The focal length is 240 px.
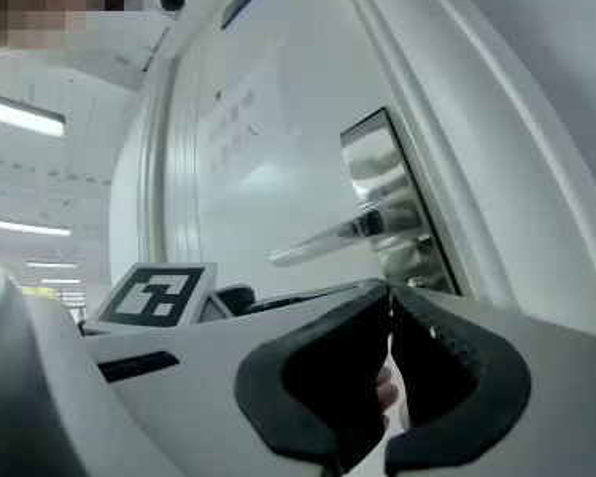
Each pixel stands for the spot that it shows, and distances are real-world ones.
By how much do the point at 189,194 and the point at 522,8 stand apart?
71.2 cm

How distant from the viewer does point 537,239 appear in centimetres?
11.1

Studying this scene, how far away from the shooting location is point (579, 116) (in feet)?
0.269

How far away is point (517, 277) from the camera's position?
0.128 m

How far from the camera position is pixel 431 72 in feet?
0.505

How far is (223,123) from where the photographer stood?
508 millimetres

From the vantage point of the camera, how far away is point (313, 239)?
0.230 m

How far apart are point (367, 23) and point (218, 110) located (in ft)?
1.392

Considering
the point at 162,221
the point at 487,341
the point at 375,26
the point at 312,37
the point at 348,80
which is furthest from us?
the point at 162,221

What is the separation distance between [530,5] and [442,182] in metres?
0.206

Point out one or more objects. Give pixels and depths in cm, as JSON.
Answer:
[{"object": "handle", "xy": [339, 232], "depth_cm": 20.4}]

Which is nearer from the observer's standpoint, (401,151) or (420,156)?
(420,156)

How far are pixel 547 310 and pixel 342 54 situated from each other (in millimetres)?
375

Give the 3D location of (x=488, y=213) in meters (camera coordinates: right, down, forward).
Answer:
(0.137, -0.011, 0.139)

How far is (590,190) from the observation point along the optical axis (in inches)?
2.89

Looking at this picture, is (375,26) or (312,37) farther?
(312,37)

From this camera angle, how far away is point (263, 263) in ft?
1.311

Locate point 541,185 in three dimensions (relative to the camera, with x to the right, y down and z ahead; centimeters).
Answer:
(15.5, -2.5, 10.1)
